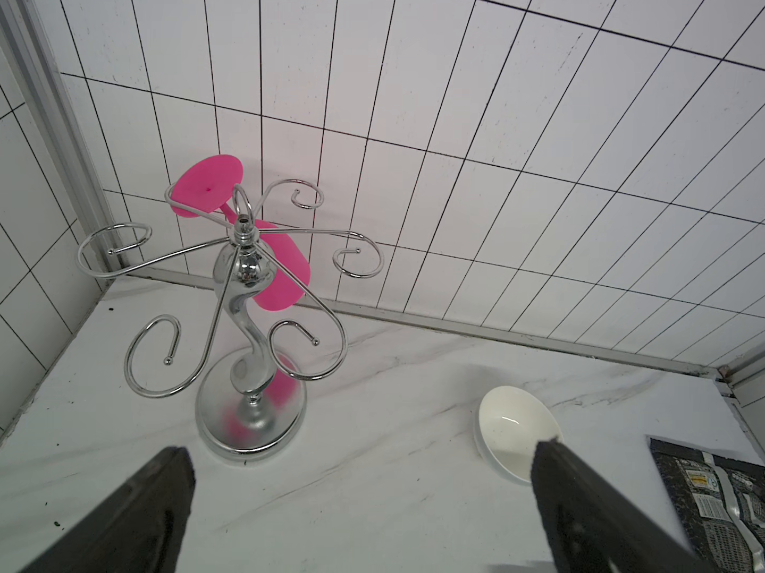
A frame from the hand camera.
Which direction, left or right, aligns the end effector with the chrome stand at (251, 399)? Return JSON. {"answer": "left"}
